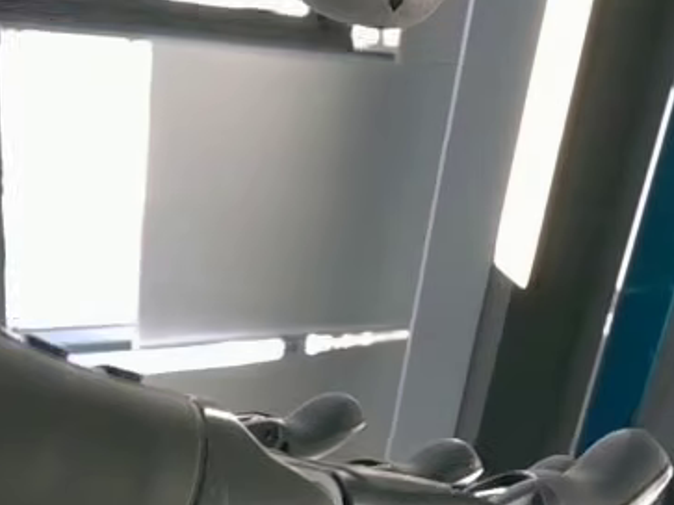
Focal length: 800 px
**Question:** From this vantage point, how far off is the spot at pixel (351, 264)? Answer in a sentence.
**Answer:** Relative to the camera, the spot at pixel (351, 264) sits at a depth of 213.8 cm.

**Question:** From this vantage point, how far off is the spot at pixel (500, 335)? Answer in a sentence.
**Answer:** Relative to the camera, the spot at pixel (500, 335) sits at a depth of 218.5 cm.

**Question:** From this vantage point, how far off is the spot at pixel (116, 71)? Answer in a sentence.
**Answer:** Relative to the camera, the spot at pixel (116, 71) sits at a depth of 175.5 cm.

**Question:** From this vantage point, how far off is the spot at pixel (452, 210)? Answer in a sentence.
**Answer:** Relative to the camera, the spot at pixel (452, 210) sits at a depth of 208.5 cm.

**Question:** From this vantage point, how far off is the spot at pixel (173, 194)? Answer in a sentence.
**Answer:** Relative to the camera, the spot at pixel (173, 194) sits at a depth of 190.6 cm.

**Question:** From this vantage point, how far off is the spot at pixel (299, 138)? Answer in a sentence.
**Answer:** Relative to the camera, the spot at pixel (299, 138) sits at a depth of 194.2 cm.

